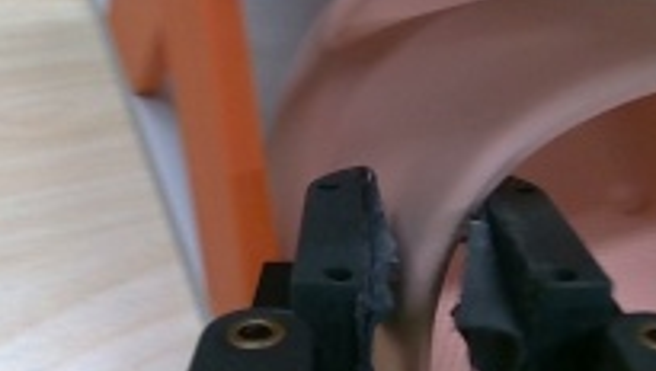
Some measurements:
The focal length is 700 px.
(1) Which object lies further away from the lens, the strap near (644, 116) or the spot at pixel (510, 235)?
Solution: the strap near (644, 116)
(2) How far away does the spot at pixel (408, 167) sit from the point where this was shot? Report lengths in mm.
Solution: 102 mm
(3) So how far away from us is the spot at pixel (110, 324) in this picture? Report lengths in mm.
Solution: 160 mm
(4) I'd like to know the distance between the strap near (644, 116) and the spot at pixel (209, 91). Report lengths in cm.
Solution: 10.4 cm
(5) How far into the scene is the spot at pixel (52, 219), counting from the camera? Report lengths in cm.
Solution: 17.9 cm
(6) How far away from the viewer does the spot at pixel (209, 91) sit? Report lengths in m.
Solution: 0.117 m
